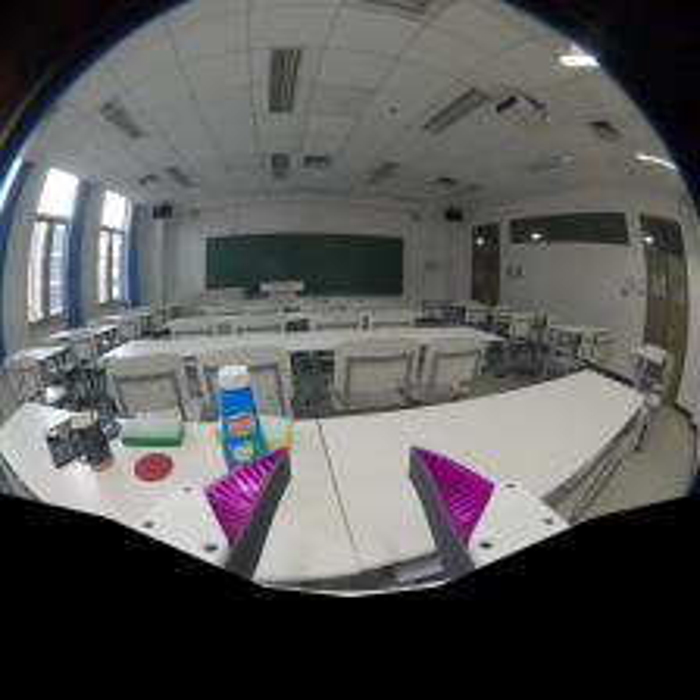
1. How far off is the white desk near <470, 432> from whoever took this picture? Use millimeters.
551 millimeters
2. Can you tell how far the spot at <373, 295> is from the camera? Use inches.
246.9 inches
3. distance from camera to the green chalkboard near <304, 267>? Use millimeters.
5714 millimeters
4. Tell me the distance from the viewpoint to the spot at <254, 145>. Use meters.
2.642 meters
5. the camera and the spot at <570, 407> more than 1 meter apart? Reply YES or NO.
NO
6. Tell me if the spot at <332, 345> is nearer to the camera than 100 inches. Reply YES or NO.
YES
